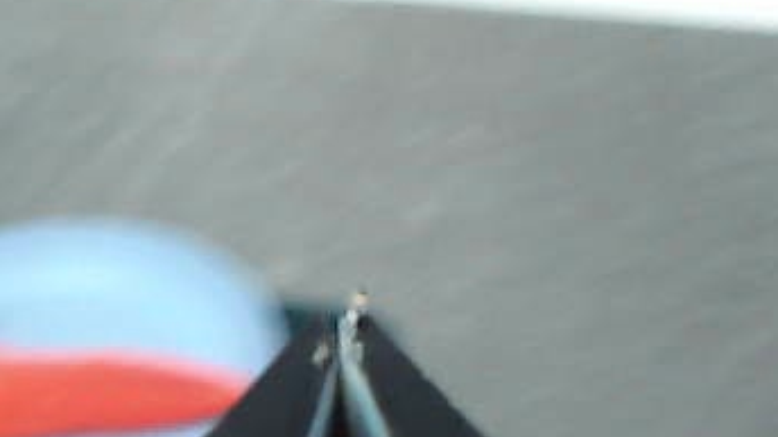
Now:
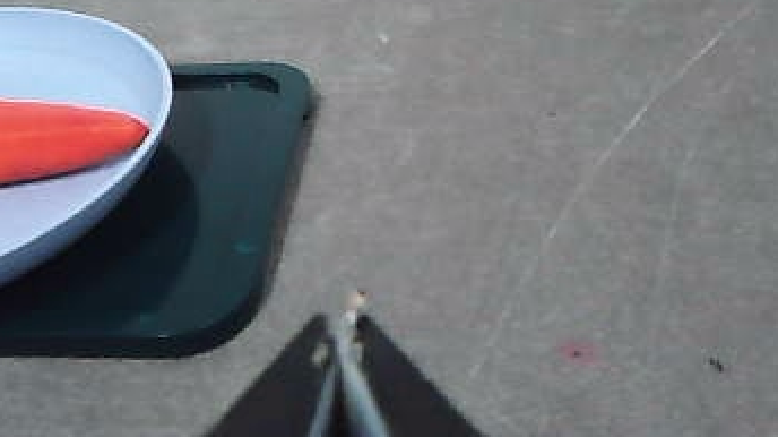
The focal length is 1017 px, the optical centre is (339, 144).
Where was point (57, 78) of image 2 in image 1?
[167, 311]
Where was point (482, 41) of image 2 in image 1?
[551, 306]
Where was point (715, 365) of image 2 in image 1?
out of view
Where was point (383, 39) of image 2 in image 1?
[459, 289]
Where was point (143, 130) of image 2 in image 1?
hidden
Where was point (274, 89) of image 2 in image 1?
hidden
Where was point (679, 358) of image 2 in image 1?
out of view
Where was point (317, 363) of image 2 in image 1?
on the gripper
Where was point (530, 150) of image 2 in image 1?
out of view
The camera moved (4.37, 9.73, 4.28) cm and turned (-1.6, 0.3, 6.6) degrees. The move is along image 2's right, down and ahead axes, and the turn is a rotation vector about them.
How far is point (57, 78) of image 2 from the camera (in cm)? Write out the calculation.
In image 1: (167, 311)
Lens distortion: small
Without the rotation = (167, 311) rotated by (1.6, -0.3, -6.6) degrees = (181, 301)
Shift in y = 301 - 78 = 223 px
Pixels from centre = 301 - 144 = 157 px
Depth = (focal length * move down - pixels from centre * move ahead) / shift = (1017 * 9.73 - 157 * 4.28) / 223 = (9895.41 - 671.96) / 223 = 9223.45 / 223 = 41.4 cm
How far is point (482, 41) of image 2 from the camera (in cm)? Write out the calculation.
In image 1: (551, 306)
Lens distortion: small
Without the rotation = (551, 306) rotated by (1.6, -0.3, -6.6) degrees = (560, 252)
Shift in y = 252 - 41 = 211 px
Pixels from centre = 252 - 144 = 108 px
Depth = (focal length * move down - pixels from centre * move ahead) / shift = (1017 * 9.73 - 108 * 4.28) / 211 = (9895.41 - 462.24) / 211 = 9433.17 / 211 = 44.7 cm
